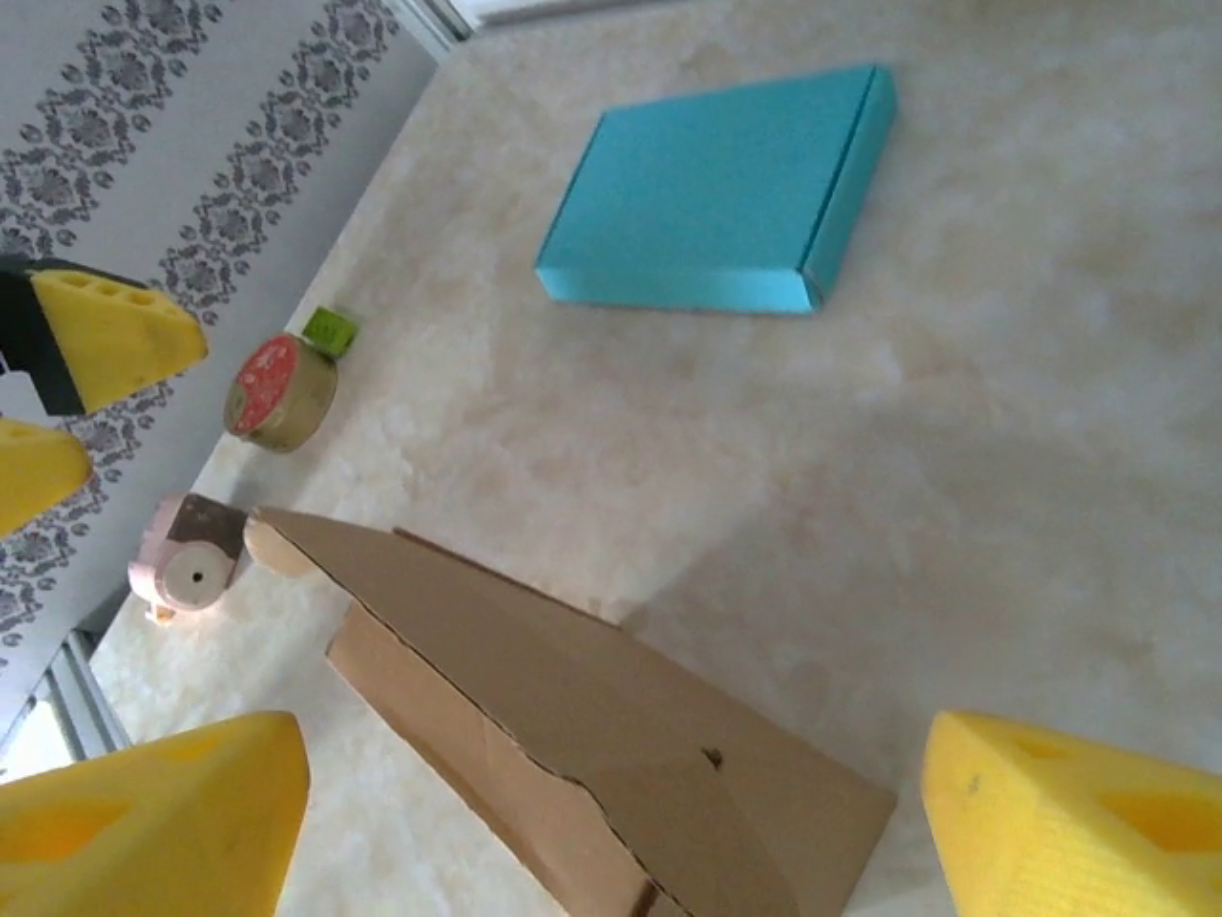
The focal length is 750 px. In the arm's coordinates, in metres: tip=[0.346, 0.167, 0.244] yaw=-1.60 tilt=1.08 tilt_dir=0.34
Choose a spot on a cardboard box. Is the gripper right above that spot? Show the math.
Cardboard box: pixel (652, 797)
Where the gripper would land: (983, 836)
Error right in the image ≈ -0.025 m
Error up in the image ≈ 0.000 m
Image right, in the arm's axes = (cos(yaw), sin(yaw)) = (cos(-1.60), sin(-1.60)) = (-0.029, -1.000)
Image up, in the arm's axes = (-sin(yaw), cos(yaw)) = (1.000, -0.029)
Move = error right × image right + error up × image up = -0.025 × (-0.029, -1.000) + 0.000 × (1.000, -0.029) = (0.001, 0.025) m
New position = tip + move = (0.346, 0.167) + (0.001, 0.025) = (0.347, 0.192) m
Distance to move = √(0.001² + 0.025²) = 0.025 m
Lined up (within 0.02 m)? 0.025 ≥ 0.02, so no
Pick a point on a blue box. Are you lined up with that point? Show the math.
Blue box: pixel (711, 199)
Where the gripper would land: (983, 836)
Error right in the image ≈ -0.061 m
Error up in the image ≈ 0.322 m
Image right, in the arm's axes = (cos(yaw), sin(yaw)) = (cos(-1.60), sin(-1.60)) = (-0.029, -1.000)
Image up, in the arm's axes = (-sin(yaw), cos(yaw)) = (1.000, -0.029)
Move = error right × image right + error up × image up = -0.061 × (-0.029, -1.000) + 0.322 × (1.000, -0.029) = (0.324, 0.052) m
New position = tip + move = (0.346, 0.167) + (0.324, 0.052) = (0.670, 0.219) m
Distance to move = √(0.324² + 0.052²) = 0.328 m
Lined up (within 0.02 m)? 0.328 ≥ 0.02, so no
